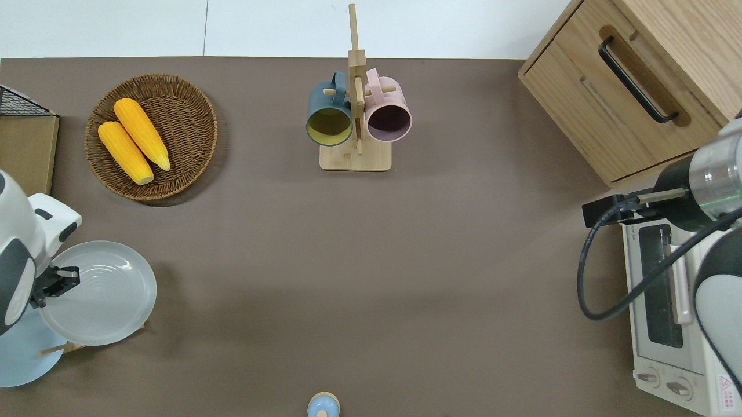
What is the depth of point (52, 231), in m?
0.510
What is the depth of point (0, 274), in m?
0.383
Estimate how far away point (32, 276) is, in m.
0.429
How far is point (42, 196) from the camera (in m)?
0.535
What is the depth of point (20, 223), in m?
0.417
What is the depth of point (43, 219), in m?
0.514
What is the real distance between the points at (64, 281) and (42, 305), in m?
0.082
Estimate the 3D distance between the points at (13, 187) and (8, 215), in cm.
2.8
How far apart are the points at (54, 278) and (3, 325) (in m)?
0.207
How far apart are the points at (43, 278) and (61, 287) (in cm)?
8.0
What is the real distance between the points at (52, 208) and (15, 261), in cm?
15.6
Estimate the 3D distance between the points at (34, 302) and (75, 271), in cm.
8.7
